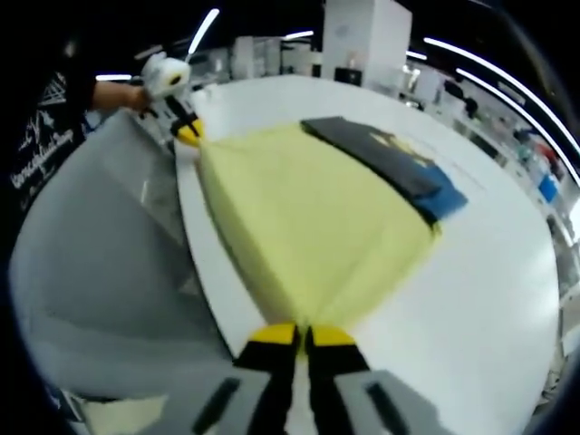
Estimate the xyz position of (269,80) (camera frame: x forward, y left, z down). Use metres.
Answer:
(1.061, 0.209, -1.133)

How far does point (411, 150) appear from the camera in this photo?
330 mm

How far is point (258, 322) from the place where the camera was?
0.135 meters

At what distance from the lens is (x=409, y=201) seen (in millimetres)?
232

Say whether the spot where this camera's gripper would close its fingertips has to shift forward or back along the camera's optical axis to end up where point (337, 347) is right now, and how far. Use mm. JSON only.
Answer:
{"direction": "back", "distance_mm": 47}

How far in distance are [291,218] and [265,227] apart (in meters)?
0.026

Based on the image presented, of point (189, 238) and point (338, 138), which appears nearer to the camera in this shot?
point (189, 238)

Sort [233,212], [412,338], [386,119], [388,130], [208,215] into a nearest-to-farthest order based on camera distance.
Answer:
1. [412,338]
2. [233,212]
3. [208,215]
4. [388,130]
5. [386,119]

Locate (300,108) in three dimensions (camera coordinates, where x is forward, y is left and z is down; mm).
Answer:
(481, -7, -374)

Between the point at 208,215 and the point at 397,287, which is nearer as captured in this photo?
the point at 397,287

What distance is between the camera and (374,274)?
0.485 feet

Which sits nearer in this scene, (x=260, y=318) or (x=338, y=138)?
(x=260, y=318)

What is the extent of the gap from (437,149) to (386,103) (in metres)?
0.520

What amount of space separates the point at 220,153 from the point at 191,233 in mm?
131

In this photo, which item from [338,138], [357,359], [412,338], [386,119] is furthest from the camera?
[386,119]

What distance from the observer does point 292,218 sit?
181 millimetres

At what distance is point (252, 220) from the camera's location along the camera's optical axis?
17.3 cm

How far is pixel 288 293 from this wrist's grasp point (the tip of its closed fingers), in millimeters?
22

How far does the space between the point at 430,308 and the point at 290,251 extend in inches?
5.67

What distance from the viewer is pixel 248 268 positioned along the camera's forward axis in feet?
0.514

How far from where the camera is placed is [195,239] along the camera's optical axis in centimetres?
18.4

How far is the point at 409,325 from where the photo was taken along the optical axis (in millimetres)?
131

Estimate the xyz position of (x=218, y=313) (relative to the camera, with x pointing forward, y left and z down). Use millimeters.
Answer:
(137, 64, 65)

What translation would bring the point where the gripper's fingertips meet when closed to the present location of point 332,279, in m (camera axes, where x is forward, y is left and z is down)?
(0.013, -0.015, -0.020)

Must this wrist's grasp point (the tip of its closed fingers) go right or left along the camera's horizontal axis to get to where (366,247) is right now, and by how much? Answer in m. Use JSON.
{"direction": "right", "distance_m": 0.050}

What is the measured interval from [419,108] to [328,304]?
3.656m

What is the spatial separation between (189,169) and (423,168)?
0.420m
